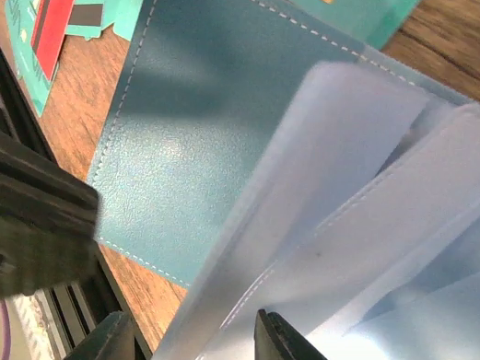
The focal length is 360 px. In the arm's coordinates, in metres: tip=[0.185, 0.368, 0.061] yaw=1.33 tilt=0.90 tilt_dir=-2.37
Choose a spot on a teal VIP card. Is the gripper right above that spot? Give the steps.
Teal VIP card: at (368, 10)
Going straight down, the gripper lands at: (201, 330)
Gap right in the picture ≈ 0.027 m
Gap up in the picture ≈ 0.092 m
Picture right, in the arm's axes = (cos(yaw), sin(yaw)) = (cos(1.33), sin(1.33)) = (0.238, 0.971)
Picture up, in the arm's axes = (-sin(yaw), cos(yaw)) = (-0.971, 0.238)
Move = gap right * picture right + gap up * picture up = 0.027 * (0.238, 0.971) + 0.092 * (-0.971, 0.238) = (-0.083, 0.048) m
New position = tip + move = (0.185, 0.368) + (-0.083, 0.048) = (0.102, 0.416) m
Distance to move = sqrt((-0.083)^2 + 0.048^2) = 0.096 m
Lined up (within 0.02 m)? 0.096 >= 0.02, so no
